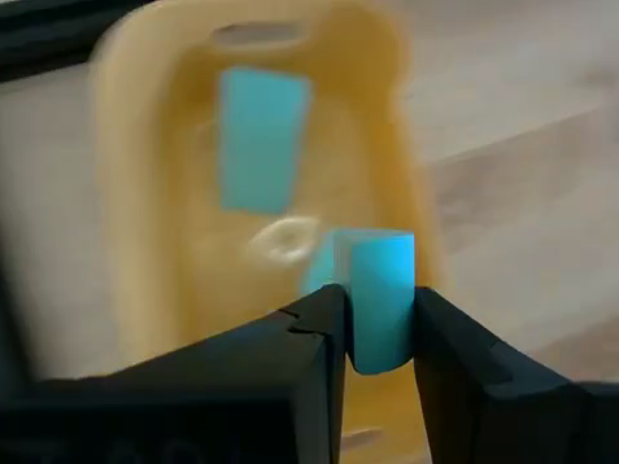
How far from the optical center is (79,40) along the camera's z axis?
18.4cm

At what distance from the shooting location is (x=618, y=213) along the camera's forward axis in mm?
207

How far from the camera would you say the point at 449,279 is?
0.627ft

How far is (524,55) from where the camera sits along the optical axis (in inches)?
8.54

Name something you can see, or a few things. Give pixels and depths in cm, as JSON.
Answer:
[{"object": "cyan block", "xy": [379, 296], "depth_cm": 9.2}, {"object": "yellow tray", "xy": [162, 258], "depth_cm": 15.4}]

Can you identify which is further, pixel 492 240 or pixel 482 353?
pixel 492 240

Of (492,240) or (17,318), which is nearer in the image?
(17,318)

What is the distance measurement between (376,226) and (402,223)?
1.7 centimetres

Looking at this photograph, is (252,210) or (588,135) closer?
(252,210)

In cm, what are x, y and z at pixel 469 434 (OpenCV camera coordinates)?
(2.6, 3.3, 6.7)

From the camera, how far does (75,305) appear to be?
0.575 feet

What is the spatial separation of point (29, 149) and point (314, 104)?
124 mm

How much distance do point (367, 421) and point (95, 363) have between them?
11.4 centimetres

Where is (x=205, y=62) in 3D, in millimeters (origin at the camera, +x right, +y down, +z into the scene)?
(-38, -63, 160)

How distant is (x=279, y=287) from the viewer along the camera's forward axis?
0.182 m

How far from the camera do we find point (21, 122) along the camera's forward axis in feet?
0.609

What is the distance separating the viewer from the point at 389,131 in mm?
172

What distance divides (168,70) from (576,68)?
209 millimetres
